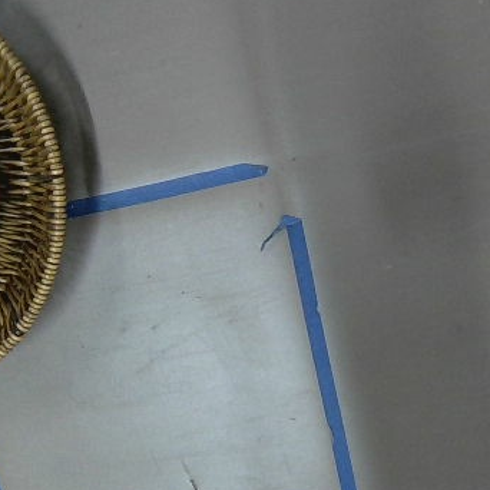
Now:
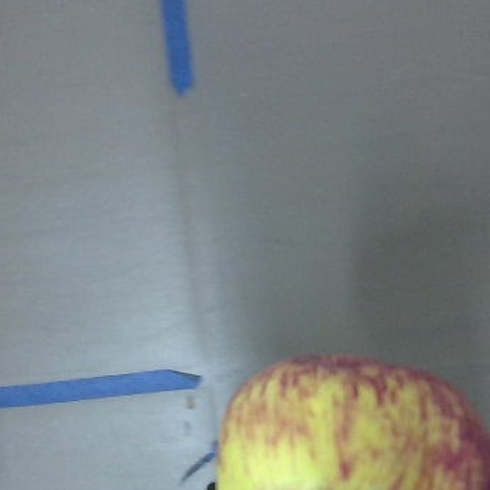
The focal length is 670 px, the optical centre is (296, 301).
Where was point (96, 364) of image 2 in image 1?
[189, 165]
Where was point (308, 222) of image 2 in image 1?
[337, 34]
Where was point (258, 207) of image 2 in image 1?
[300, 26]
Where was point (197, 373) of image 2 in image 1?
[264, 163]
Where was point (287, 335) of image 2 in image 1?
[329, 124]
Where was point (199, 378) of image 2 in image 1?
[267, 168]
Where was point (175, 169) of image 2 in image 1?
[236, 5]
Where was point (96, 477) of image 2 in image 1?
[196, 255]
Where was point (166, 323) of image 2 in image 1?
[239, 125]
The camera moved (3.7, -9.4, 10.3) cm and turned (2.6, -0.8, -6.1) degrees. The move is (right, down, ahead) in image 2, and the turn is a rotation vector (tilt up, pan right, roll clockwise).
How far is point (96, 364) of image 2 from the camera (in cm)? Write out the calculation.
Match in image 1: (189, 165)
Lens distortion: small
With the camera's turn undone = (189, 165) rotated by (-2.6, 0.8, 6.1) degrees = (213, 187)
Disparity in y = 187 − 364 = -177 px
Pixels from centre = 187 − 301 = -114 px
Depth = (focal length × move down − pixels from centre × move ahead) ÷ disparity = (670 × (-9.4) − (-114) × 10.3) ÷ (-177) = (-6298 − (-1174.2)) ÷ (-177) = -5123.8 ÷ (-177) = 28.9 cm
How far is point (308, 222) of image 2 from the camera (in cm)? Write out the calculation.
Match in image 1: (337, 34)
Lens distortion: small
With the camera's turn undone = (337, 34) rotated by (-2.6, 0.8, 6.1) degrees = (372, 74)
Disparity in y = 74 − 222 = -148 px
Pixels from centre = 74 − 301 = -227 px
Depth = (focal length × move down − pixels from centre × move ahead) ÷ disparity = (670 × (-9.4) − (-227) × 10.3) ÷ (-148) = (-6298 − (-2338.1)) ÷ (-148) = -3959.9 ÷ (-148) = 26.8 cm
